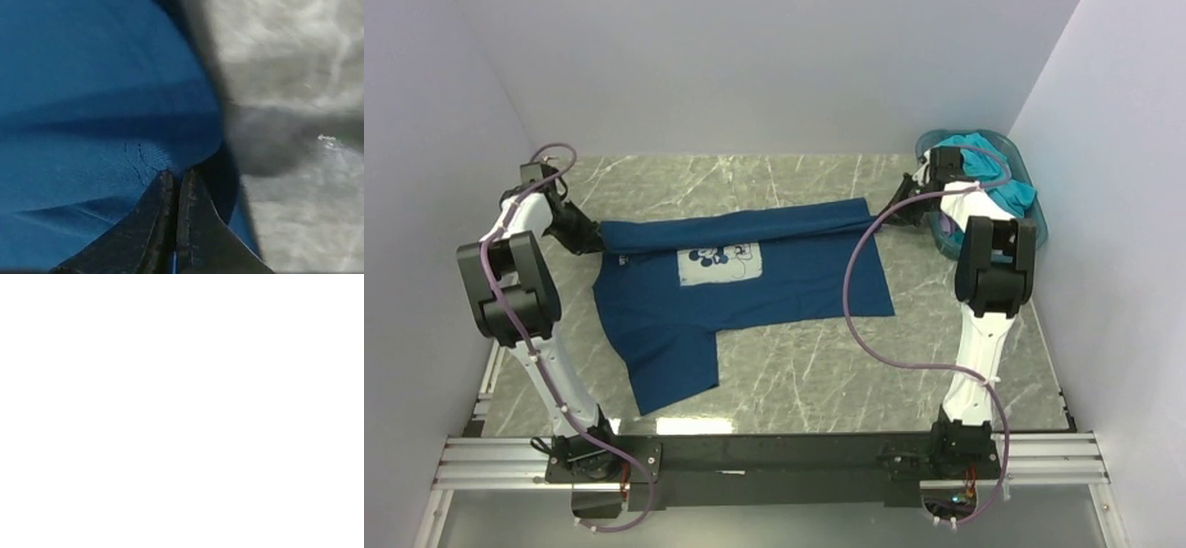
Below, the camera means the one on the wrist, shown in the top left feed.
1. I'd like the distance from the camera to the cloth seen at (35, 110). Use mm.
about 230 mm
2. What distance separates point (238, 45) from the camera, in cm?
about 15.9 cm
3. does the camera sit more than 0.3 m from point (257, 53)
nope
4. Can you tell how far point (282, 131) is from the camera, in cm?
about 16.1 cm
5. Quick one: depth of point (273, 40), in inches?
about 5.9 in
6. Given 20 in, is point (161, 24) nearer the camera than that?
yep
